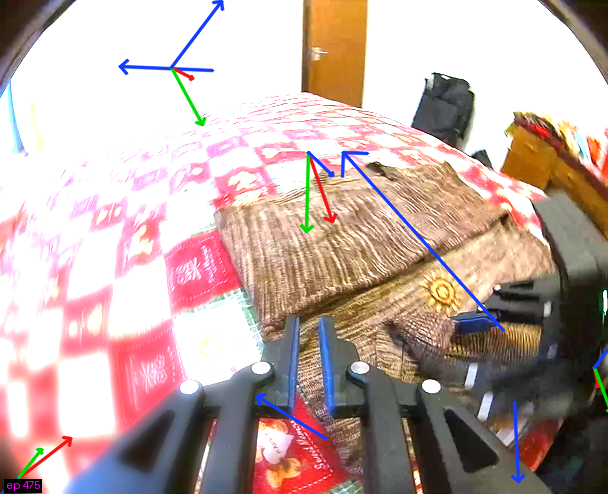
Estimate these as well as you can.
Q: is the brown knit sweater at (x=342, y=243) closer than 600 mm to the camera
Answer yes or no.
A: Yes
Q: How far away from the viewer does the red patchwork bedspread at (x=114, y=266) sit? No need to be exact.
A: Around 219 mm
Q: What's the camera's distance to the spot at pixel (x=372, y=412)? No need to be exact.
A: Around 55 mm
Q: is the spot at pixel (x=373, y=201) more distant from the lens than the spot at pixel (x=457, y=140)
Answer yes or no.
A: No
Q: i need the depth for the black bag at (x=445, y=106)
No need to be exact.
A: Around 1250 mm
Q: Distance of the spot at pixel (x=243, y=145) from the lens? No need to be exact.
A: Around 440 mm
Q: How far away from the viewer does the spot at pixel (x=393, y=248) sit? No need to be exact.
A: Around 237 mm
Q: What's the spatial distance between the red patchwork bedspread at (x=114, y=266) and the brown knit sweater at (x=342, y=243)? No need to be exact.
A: Around 277 mm
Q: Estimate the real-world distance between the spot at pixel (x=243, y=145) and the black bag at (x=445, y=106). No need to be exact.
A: Around 1709 mm
